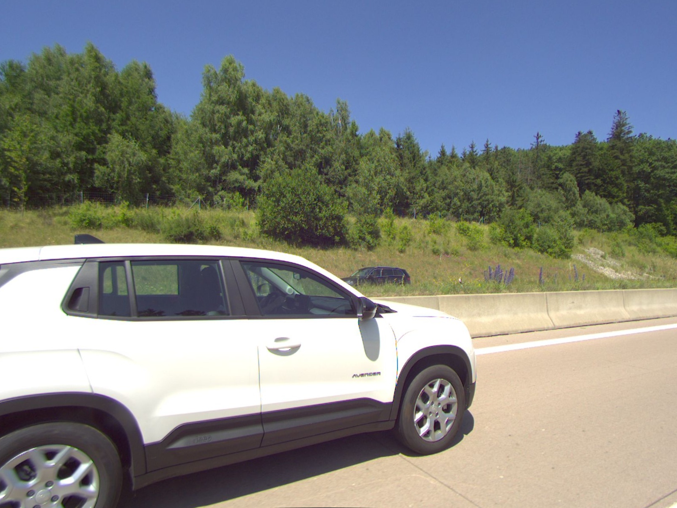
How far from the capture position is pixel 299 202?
38080 millimetres

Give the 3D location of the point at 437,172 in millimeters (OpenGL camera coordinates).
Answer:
(16757, 13338, -71646)

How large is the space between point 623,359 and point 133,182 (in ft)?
126

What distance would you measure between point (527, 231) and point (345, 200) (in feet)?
91.6

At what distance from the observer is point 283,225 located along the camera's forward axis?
125ft

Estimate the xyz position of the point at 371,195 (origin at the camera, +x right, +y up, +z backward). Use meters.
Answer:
(3.40, 5.83, -43.33)

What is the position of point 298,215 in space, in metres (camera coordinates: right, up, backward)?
(-3.59, 3.25, -36.88)

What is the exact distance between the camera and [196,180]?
43.1m

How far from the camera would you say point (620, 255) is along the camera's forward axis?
6815 centimetres

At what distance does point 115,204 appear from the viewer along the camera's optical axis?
35.2m

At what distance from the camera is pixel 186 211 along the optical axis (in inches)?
1482

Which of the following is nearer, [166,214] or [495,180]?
[166,214]

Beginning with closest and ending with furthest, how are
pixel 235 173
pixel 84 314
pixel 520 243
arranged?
pixel 84 314, pixel 235 173, pixel 520 243

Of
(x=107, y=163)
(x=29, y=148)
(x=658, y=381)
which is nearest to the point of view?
(x=658, y=381)

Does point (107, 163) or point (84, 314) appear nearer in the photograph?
point (84, 314)

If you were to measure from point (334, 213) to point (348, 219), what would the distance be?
7.85 m

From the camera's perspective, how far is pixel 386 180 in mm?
57378

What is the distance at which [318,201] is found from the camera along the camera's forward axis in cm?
3875

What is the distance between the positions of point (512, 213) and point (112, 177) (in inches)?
1906

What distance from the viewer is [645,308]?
12313 millimetres

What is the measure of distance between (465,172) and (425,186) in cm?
948

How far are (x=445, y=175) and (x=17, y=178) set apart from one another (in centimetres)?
5715

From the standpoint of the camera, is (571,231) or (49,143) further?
(571,231)
